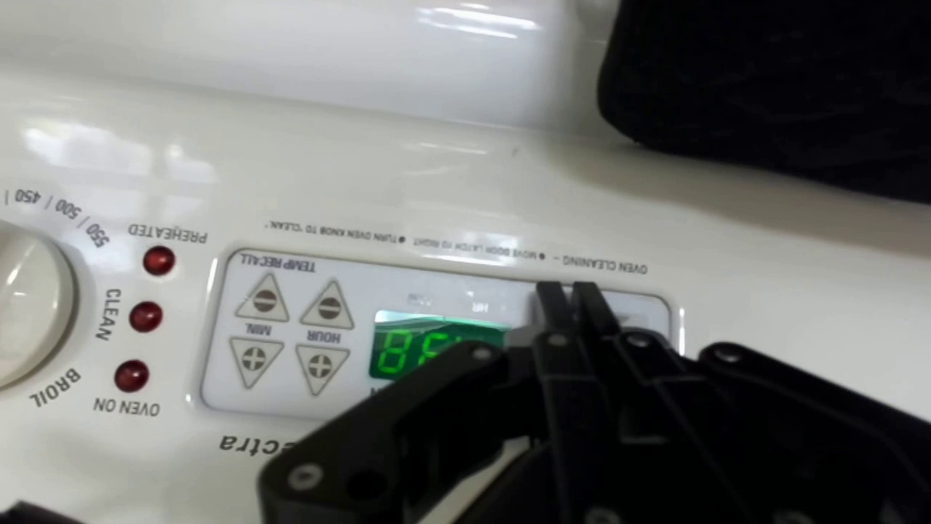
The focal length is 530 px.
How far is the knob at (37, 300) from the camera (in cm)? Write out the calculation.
True size ≈ 3.8 cm
Endpoints: (37, 233), (37, 366)
Size in pixels = 366 − 233 = 133 px
Distance from the camera = focal length × true size ÷ size in pixels = 530 × 3.8 ÷ 133 = 15.1 cm
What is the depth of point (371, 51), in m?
0.273
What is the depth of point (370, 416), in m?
0.098
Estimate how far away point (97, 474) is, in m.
0.154
